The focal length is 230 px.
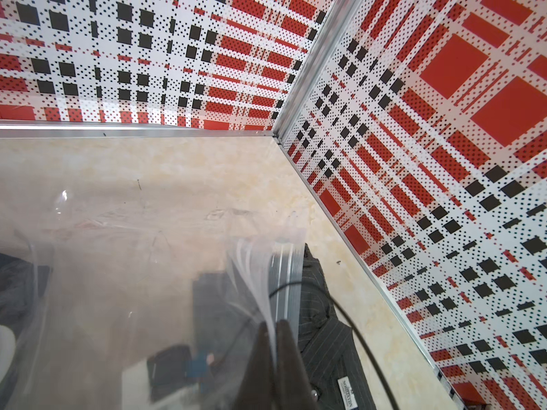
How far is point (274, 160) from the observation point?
1.930ft

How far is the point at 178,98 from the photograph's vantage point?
497 millimetres

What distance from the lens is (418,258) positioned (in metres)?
0.491

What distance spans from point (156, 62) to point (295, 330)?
498mm

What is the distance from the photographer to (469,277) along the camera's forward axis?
0.429 metres

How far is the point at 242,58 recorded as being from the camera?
49.6 centimetres

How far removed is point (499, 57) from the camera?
351 millimetres

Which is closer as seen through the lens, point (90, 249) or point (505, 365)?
point (90, 249)

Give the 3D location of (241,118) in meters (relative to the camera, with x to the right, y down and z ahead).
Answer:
(-0.086, -0.218, 0.611)

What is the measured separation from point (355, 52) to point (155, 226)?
0.530m

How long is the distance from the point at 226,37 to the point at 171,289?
1.446 ft

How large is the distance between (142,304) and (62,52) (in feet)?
1.244

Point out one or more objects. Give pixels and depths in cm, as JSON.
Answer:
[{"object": "dark pinstriped shirt", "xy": [331, 337], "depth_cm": 35.6}]

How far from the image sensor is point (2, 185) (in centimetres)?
29.1

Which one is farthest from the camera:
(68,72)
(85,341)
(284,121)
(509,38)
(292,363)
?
(284,121)

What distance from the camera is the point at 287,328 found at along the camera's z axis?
0.288 feet

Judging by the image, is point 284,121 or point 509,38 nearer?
point 509,38

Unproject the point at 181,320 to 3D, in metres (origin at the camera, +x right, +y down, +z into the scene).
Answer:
(-0.118, 0.139, 0.294)
